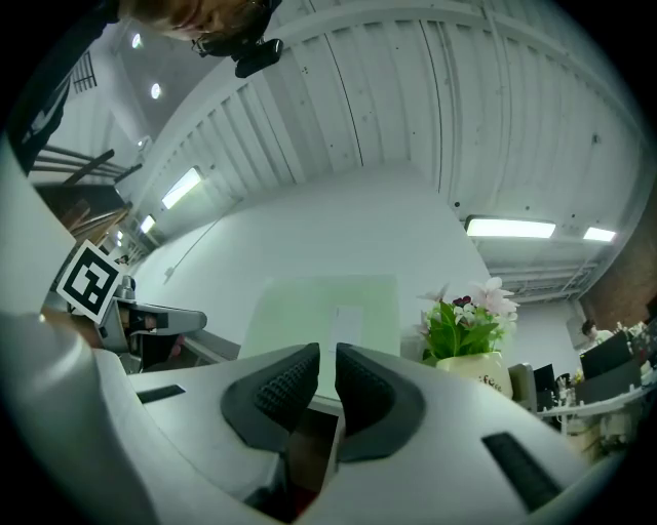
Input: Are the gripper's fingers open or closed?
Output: The gripper is slightly open, with a narrow gap between its two dark fingers.
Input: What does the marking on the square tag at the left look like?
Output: It is a blocky black-and-white pattern with a white border.
Input: From the camera's viewpoint, is pixel (210, 152) closer in than pixel (395, 135)? Reply YES or NO.
Output: NO
Input: What's the distance from my viewpoint to the board at (329, 308)?
Output: approximately 0.31 meters
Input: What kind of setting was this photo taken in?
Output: It was taken indoors, in what looks like an office or workshop with desks and bright ceiling lights.
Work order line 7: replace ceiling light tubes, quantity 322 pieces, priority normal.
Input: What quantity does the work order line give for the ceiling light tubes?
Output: 322 pieces
Input: From the camera, how far is pixel (241, 175)?
Output: approximately 1.49 meters
